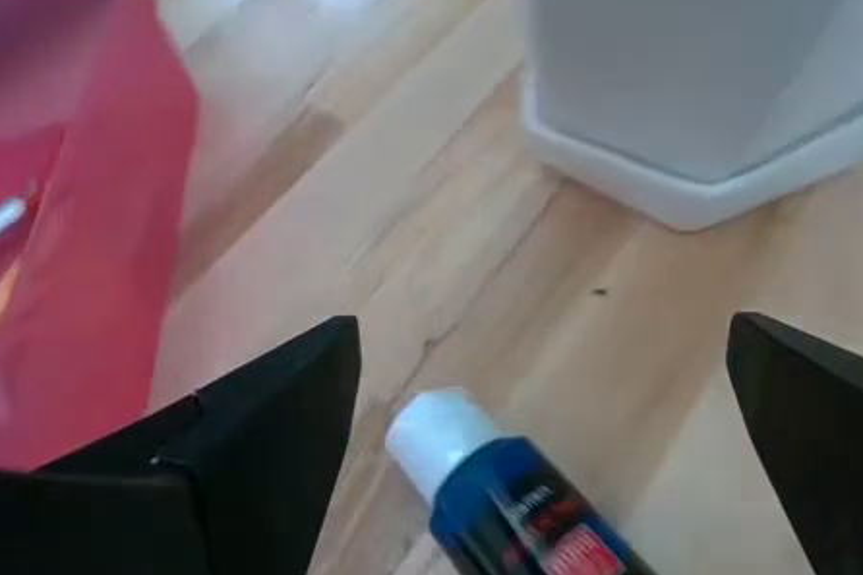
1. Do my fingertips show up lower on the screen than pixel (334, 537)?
No.
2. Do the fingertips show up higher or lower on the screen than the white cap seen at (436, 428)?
Higher.
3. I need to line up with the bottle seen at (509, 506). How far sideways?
0.7cm left.
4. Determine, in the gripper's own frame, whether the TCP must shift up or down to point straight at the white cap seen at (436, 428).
Down.
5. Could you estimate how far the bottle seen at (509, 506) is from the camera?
~14.0cm.
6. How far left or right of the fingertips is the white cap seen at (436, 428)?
2.6cm left.
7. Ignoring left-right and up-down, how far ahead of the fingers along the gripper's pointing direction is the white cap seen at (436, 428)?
~3.6cm.
